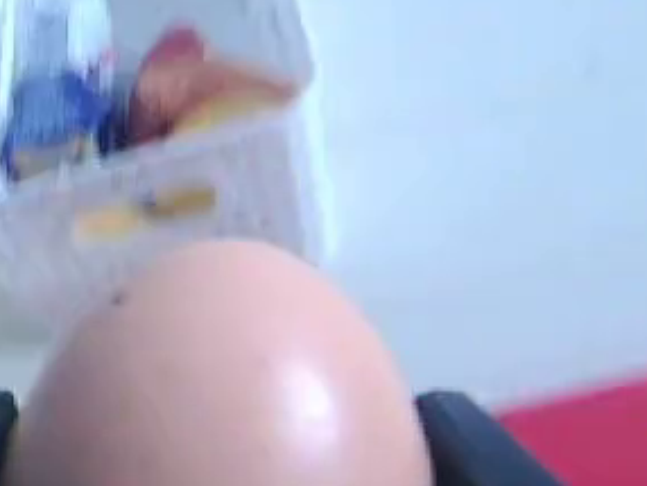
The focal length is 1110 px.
depth from camera for the surface at (66, 10)
Use cm.
Answer: 49.4 centimetres
Along the viewing direction, how far away is the surface at (530, 166) (cm)?
Answer: 45.2 centimetres
how far away is the surface at (541, 414) from the camera in this shot
Use cm.
Answer: 37.7 centimetres
What's the range from the camera to the surface at (593, 179) (cm)?
Answer: 44.1 centimetres
closest to cam between the surface at (360, 450) and the surface at (37, 252)?
Answer: The surface at (360, 450)
Camera-to-surface at (73, 421) range (cm)?
Answer: 9.6 centimetres
